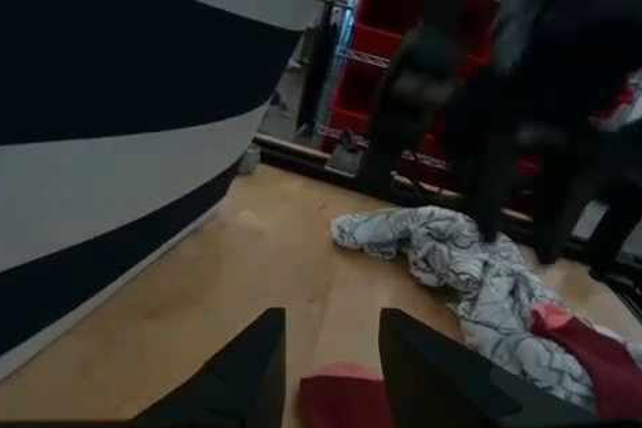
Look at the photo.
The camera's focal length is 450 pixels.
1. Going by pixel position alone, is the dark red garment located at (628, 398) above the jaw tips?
no
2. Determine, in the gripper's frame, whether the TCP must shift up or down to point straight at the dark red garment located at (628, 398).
down
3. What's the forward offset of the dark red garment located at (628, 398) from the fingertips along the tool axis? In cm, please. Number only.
16.5
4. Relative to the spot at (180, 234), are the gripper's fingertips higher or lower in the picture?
lower
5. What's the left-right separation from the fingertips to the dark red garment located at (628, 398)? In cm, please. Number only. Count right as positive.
22.9
